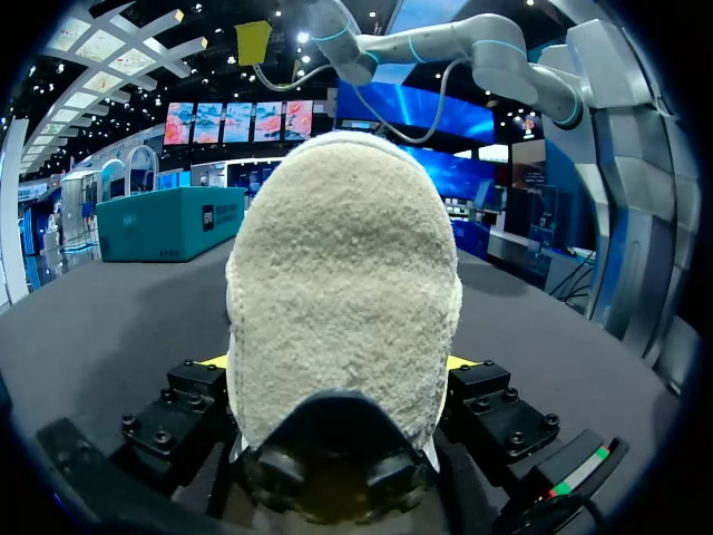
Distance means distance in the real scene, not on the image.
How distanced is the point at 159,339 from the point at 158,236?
0.295 metres

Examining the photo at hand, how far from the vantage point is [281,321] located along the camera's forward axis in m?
0.052

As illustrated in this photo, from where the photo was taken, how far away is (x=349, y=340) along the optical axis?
0.051 metres

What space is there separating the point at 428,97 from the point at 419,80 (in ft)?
8.302

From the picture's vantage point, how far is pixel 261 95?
4054 mm

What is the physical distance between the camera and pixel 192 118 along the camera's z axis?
3.717 metres

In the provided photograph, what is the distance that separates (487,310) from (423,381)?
9.23 inches

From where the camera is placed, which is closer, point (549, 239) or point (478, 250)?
point (549, 239)

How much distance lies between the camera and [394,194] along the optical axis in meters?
0.054

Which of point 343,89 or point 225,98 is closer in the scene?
point 343,89

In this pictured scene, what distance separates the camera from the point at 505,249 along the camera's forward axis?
3371mm

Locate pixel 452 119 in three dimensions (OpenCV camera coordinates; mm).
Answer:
(1213, -1727, 2184)

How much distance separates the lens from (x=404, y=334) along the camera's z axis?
0.053 metres

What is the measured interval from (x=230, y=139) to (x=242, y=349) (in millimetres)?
5729

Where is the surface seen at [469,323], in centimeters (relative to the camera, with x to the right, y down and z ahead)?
(12.1, 5.7, 21.1)

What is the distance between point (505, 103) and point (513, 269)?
2.954m

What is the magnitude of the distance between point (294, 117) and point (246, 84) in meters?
1.550

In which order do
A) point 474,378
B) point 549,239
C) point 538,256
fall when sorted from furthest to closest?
point 538,256 > point 549,239 > point 474,378

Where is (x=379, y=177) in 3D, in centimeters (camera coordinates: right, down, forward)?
(0.7, -2.2, 5.4)

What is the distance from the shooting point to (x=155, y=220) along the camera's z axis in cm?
32.6

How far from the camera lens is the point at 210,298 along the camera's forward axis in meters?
0.241

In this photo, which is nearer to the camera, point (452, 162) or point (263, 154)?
point (452, 162)

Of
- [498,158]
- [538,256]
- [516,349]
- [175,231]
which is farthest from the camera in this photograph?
[498,158]
